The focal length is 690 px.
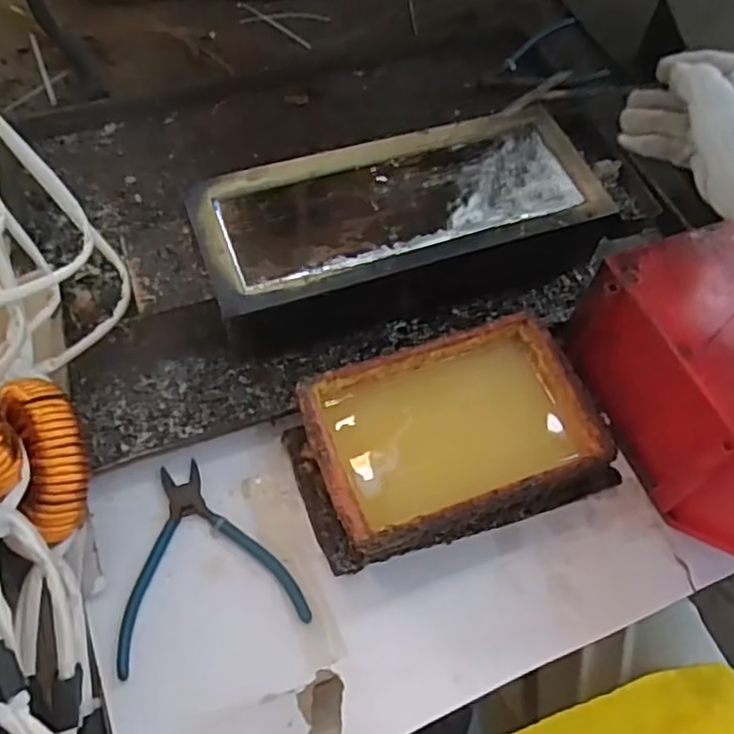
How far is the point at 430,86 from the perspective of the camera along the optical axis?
774 mm

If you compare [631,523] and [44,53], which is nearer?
[631,523]

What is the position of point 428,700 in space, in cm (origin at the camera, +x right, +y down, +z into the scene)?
(4.0, 21.7, 45.4)

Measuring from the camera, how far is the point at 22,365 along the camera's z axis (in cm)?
49.0

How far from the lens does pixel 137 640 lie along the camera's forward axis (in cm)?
46.6

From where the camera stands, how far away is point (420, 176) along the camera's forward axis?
1.936ft

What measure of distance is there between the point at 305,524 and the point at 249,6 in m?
0.663

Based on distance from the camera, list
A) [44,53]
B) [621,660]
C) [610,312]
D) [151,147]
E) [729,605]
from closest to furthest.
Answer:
[610,312], [621,660], [151,147], [44,53], [729,605]

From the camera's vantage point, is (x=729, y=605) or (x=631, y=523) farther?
(x=729, y=605)

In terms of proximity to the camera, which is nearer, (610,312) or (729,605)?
(610,312)

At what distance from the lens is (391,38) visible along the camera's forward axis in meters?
0.833

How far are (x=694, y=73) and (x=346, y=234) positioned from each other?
27.2 centimetres

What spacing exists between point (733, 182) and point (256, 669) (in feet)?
1.448

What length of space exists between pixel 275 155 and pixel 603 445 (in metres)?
0.440

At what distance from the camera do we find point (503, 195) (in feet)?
1.924

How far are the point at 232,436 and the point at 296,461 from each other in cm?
5.6

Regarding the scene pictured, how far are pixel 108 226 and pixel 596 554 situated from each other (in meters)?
0.510

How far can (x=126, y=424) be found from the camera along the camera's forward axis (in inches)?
21.51

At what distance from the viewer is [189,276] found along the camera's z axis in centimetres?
53.5

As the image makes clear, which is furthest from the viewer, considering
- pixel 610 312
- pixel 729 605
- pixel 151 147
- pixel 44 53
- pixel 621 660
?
pixel 729 605

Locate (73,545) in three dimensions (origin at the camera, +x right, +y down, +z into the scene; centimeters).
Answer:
(-20.2, 12.3, 47.9)

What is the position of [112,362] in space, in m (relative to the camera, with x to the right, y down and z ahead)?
(-0.210, -0.003, 0.573)

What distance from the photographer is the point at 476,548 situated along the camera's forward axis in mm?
512
